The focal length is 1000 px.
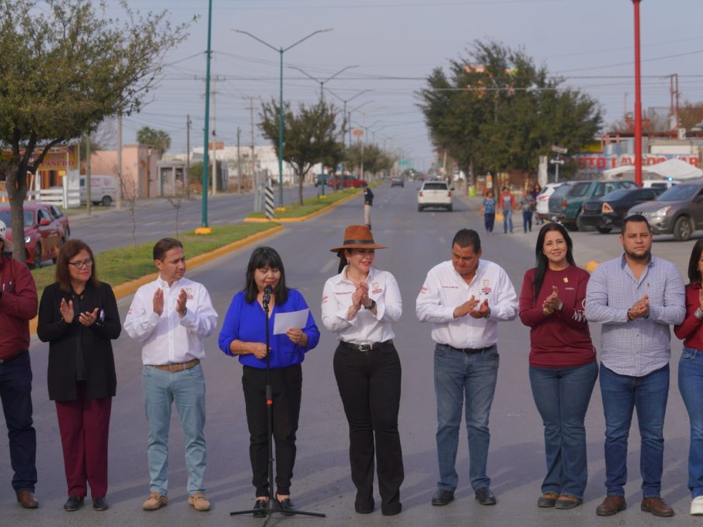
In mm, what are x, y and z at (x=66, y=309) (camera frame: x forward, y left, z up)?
(6152, 1748, -282)

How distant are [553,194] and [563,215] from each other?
2.52 m

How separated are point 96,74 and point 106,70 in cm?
24

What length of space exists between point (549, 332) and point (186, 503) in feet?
8.44

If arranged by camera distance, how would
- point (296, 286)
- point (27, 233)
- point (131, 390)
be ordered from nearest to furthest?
point (131, 390) → point (296, 286) → point (27, 233)

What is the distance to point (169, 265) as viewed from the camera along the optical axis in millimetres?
6327

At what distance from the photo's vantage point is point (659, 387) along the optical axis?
241 inches

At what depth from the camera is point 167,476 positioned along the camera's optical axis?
258 inches

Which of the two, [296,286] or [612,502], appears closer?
[612,502]

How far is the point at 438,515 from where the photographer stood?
20.3 feet

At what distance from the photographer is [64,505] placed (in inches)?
253

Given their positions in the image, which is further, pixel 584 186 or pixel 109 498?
pixel 584 186

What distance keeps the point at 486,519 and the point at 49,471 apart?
321 cm

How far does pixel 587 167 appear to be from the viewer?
74.3 meters

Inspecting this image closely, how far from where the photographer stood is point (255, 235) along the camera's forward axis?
3295 centimetres

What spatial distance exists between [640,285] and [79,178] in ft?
201

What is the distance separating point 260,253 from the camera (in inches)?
245

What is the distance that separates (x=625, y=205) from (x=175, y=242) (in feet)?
94.4

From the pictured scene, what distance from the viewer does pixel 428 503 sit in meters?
6.45

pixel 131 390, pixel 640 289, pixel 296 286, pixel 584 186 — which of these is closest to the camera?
pixel 640 289

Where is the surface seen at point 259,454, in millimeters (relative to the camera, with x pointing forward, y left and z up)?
(6193, 569, -1178)

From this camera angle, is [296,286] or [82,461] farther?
[296,286]

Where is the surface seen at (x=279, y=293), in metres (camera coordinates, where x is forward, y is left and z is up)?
(6.19, 0.44, -0.19)
